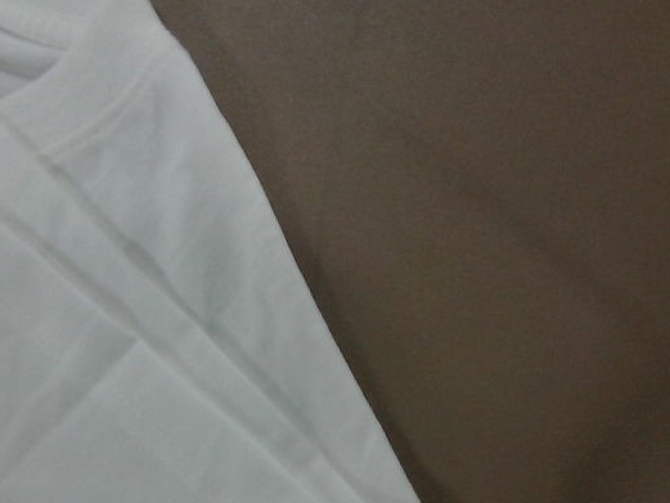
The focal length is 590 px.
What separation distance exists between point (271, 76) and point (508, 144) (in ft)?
0.235

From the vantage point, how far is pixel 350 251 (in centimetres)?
16.9

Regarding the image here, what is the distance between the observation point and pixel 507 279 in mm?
164

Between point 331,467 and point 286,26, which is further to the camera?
point 286,26

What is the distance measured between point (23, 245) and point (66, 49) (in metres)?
0.060

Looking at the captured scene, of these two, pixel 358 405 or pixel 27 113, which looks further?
pixel 27 113

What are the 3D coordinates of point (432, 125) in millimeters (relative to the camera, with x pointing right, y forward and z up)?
(28, 171, 36)

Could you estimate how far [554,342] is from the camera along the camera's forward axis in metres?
0.161

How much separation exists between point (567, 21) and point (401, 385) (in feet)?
0.370

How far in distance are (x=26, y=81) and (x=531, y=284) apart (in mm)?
160

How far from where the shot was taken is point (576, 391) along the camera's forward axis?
6.26 inches

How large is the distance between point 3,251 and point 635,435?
18.5 cm

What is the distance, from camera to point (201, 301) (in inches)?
6.58

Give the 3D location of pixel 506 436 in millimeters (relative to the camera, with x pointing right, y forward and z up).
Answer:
(46, 160, -50)

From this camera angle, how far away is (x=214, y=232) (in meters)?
0.169

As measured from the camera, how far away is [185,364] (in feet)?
0.540

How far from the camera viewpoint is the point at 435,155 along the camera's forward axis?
0.170m

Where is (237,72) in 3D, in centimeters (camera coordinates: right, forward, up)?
(-2.9, 17.9, 5.3)

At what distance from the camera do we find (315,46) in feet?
0.581

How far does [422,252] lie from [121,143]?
0.093 meters
